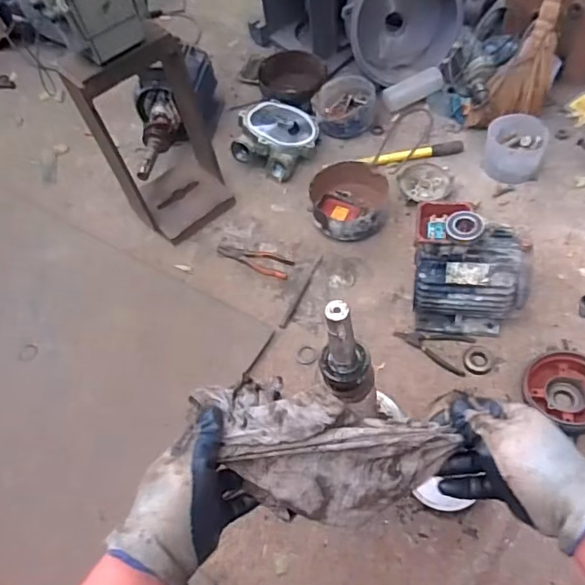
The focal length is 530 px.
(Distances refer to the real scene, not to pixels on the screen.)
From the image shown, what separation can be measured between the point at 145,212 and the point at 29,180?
423mm

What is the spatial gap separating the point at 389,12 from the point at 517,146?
0.617m

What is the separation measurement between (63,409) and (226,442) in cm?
78.2

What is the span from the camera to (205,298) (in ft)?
4.171

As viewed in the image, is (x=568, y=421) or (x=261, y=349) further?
(x=261, y=349)

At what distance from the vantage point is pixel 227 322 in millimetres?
1234

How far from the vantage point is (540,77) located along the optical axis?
1.425 m

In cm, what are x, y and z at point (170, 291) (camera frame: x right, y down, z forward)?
(-28.6, 0.2, 128.3)

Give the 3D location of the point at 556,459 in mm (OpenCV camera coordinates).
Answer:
(202, 128, 386)

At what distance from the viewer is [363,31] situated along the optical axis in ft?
5.458

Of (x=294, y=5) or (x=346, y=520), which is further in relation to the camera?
(x=294, y=5)

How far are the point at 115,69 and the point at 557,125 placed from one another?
1.201 m

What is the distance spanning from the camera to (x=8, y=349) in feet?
4.033

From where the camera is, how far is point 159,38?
1.101m

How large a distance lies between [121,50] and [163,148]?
16.28 inches

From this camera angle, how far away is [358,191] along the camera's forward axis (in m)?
1.376

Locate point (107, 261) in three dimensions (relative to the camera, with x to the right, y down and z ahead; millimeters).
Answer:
(-446, -70, 1343)

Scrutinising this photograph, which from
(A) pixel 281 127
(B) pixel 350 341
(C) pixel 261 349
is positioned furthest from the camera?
(A) pixel 281 127

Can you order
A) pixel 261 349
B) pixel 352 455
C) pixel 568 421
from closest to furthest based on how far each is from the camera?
pixel 352 455 → pixel 568 421 → pixel 261 349

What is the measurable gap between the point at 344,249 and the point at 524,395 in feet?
1.823

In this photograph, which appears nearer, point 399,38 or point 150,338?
point 150,338

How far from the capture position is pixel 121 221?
146.1 cm

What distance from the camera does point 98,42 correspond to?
102.6 cm
